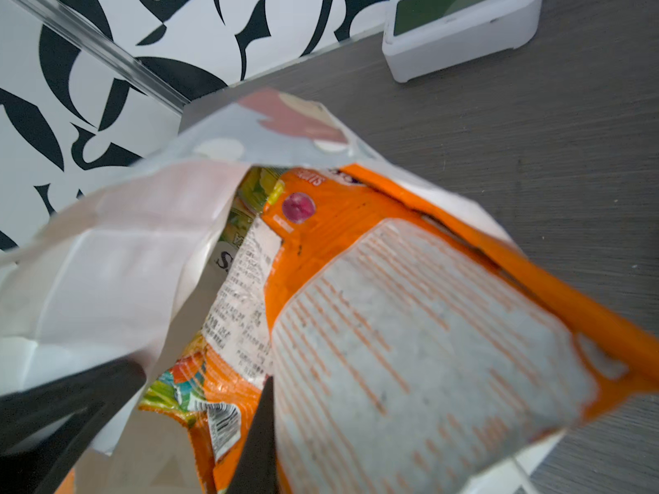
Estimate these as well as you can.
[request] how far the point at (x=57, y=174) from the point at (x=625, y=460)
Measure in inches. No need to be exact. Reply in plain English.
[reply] They're about 31 inches apart.
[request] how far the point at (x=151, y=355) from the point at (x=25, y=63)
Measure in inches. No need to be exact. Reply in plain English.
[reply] They're about 24 inches apart.
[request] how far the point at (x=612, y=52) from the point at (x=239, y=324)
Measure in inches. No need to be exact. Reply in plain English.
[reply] They're about 14 inches apart.
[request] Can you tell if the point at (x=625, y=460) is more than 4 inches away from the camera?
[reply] Yes.
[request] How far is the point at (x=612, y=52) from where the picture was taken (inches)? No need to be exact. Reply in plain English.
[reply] The camera is 9 inches from the point at (x=612, y=52).
